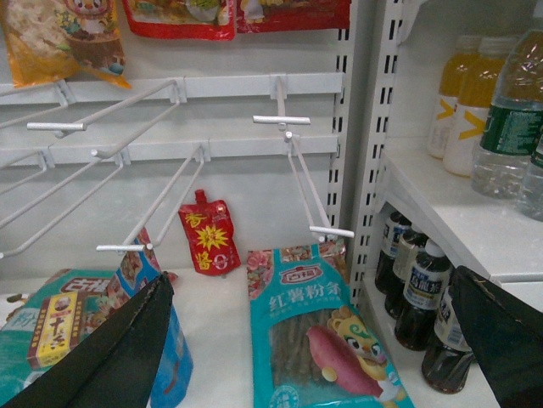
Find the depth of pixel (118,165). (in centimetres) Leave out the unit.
56.8
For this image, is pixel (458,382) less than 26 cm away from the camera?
No
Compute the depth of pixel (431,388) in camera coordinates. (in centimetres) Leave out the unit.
52.6
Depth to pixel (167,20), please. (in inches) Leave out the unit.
17.9
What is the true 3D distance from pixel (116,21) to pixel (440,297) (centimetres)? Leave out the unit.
60.2
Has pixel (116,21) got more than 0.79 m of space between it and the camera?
No
